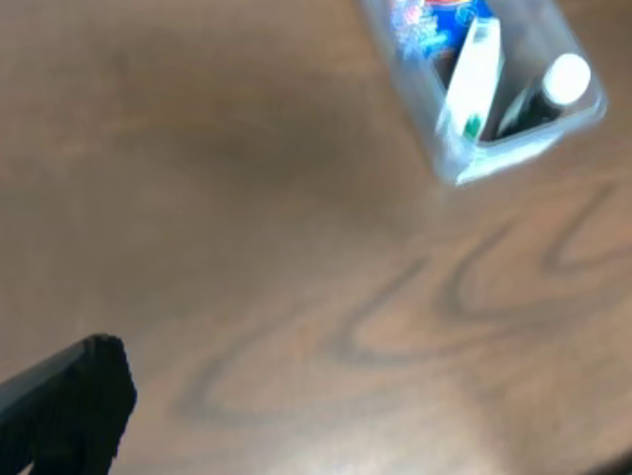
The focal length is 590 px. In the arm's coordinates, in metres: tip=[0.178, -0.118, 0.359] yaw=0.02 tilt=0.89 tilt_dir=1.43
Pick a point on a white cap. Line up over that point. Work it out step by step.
White cap: at (567, 73)
Spot straight below the gripper: (294, 399)
Offset right in the picture: about 0.180 m
Offset up in the picture: about 0.224 m
Picture right, in the arm's axes = (cos(yaw), sin(yaw)) = (cos(0.02), sin(0.02)) = (1.000, 0.020)
Picture up, in the arm's axes = (-sin(yaw), cos(yaw)) = (-0.020, 1.000)
Move = offset right * picture right + offset up * picture up = 0.180 * (1.000, 0.020) + 0.224 * (-0.020, 1.000) = (0.176, 0.228) m
New position = tip + move = (0.178, -0.118) + (0.176, 0.228) = (0.354, 0.110) m
Distance to move = sqrt(0.176^2 + 0.228^2) = 0.288 m
Lined up already (within 0.02 m)? 0.288 >= 0.02, so no
